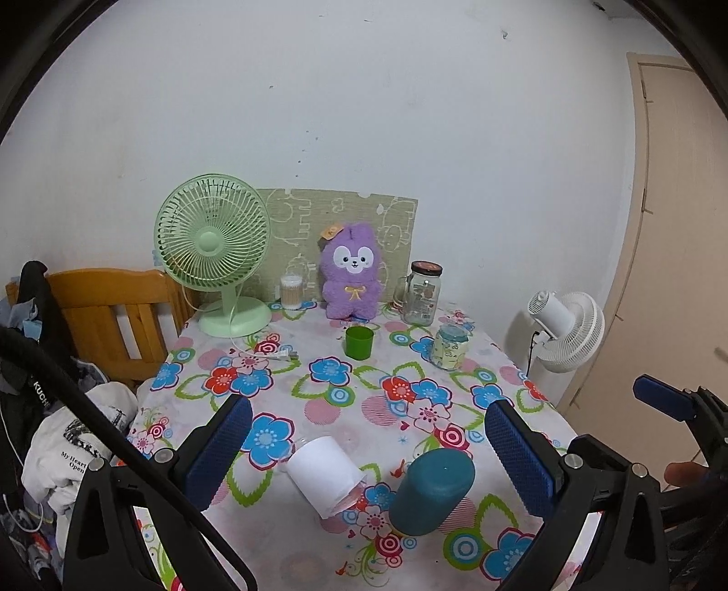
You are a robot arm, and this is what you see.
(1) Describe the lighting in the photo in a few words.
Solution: Fairly even indoor light, slightly dim
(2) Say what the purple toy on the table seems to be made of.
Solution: It seems to be made of soft, plush fabric.
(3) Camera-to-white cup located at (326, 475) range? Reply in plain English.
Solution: The camera is separated from the white cup located at (326, 475) by 235 mm.
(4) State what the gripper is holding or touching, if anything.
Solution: The gripper's jaws are open and don't appear to be holding anything.
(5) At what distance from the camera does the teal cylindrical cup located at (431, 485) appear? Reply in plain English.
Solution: The photo places the teal cylindrical cup located at (431, 485) at a depth of 188 mm.
